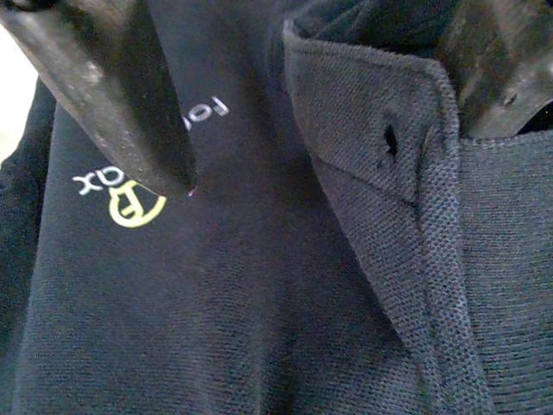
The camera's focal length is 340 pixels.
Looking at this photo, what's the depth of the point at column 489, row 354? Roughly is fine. 3 inches
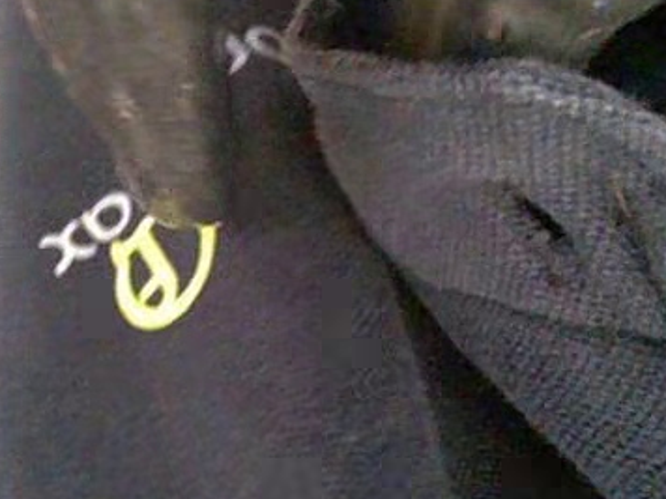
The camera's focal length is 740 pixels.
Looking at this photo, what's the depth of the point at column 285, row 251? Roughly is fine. 3 inches
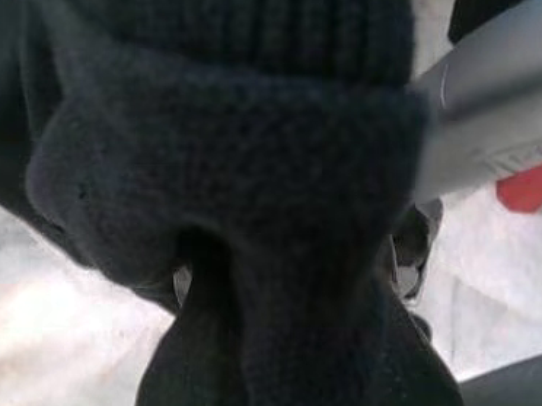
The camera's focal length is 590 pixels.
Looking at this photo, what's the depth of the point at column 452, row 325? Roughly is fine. 34 inches
